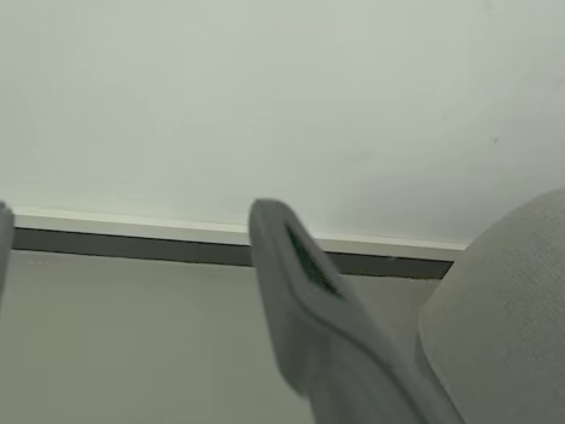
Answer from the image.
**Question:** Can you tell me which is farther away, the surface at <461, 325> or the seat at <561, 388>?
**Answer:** The surface at <461, 325> is more distant.

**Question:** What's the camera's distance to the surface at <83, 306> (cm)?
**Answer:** Maybe 71.1 cm.

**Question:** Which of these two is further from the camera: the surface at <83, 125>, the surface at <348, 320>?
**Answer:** The surface at <83, 125> is farther.

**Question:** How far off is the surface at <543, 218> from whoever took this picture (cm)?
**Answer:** The depth is 62.6 cm.

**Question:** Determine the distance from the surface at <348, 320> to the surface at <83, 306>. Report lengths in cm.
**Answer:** It's about 68.4 cm.

